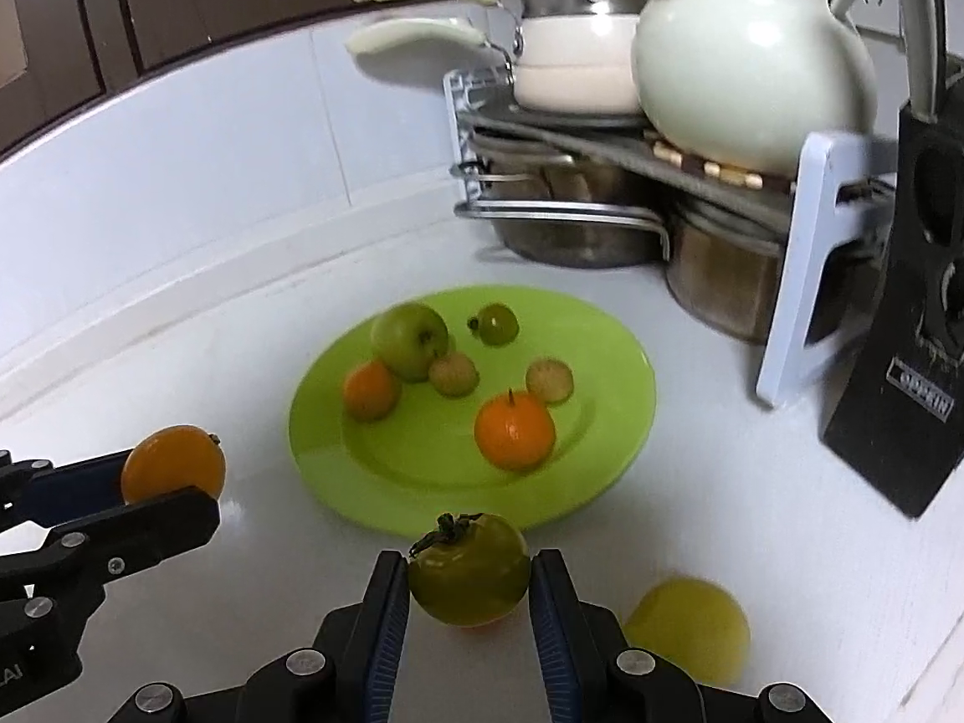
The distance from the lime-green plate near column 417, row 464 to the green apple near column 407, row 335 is 8.0 cm.
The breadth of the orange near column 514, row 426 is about 3.9 cm.
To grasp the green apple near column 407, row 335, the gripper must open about 4.5 cm.
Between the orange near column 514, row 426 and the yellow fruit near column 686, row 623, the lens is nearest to the yellow fruit.
